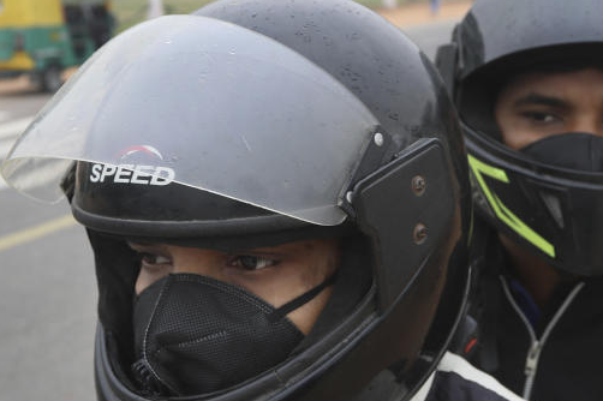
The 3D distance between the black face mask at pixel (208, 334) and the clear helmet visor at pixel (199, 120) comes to 120mm.
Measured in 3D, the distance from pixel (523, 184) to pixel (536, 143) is 35mm.
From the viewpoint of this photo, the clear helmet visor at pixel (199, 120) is 779mm away.
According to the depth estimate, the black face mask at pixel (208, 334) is 767mm from the camera.
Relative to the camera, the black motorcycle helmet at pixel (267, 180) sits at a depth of 773mm.
